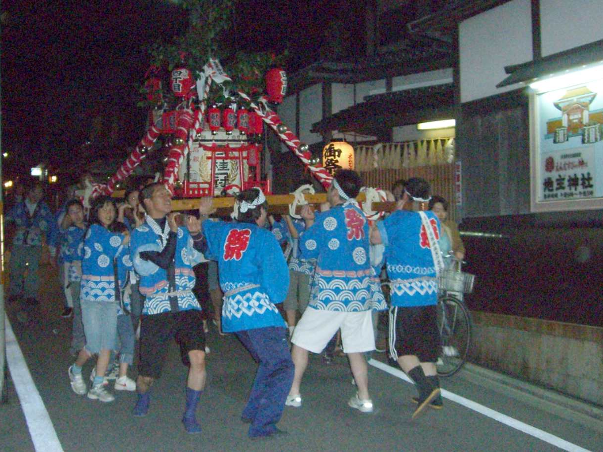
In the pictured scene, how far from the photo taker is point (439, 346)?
5.92 meters

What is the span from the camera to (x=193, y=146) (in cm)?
1261

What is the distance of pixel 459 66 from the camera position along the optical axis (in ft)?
34.8

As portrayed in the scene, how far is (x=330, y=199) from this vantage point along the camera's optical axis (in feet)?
19.1

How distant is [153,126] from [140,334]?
8.30 m

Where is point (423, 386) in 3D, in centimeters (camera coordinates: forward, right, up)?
(551, 103, -136)

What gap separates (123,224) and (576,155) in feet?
18.6

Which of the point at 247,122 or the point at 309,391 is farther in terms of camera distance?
the point at 247,122

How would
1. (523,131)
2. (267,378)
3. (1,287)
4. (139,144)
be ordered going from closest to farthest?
1. (267,378)
2. (1,287)
3. (523,131)
4. (139,144)

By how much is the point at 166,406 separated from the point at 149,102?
8222 mm

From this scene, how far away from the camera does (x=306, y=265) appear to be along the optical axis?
343 inches

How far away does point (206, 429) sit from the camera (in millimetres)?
5279

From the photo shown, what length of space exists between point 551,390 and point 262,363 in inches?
130

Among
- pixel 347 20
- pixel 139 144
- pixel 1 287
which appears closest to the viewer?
pixel 1 287

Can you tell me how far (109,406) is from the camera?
19.7 ft

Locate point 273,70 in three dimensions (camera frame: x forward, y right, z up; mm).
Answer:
(13001, -552, 3098)

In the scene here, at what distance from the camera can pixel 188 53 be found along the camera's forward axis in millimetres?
12966

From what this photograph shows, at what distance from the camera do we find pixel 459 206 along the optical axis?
421 inches

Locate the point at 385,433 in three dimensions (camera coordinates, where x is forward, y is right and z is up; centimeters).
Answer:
(516, 67, -165)

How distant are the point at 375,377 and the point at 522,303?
10.1 ft

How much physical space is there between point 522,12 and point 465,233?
332cm

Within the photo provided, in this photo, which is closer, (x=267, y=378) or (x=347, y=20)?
(x=267, y=378)

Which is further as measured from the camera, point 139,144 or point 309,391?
point 139,144
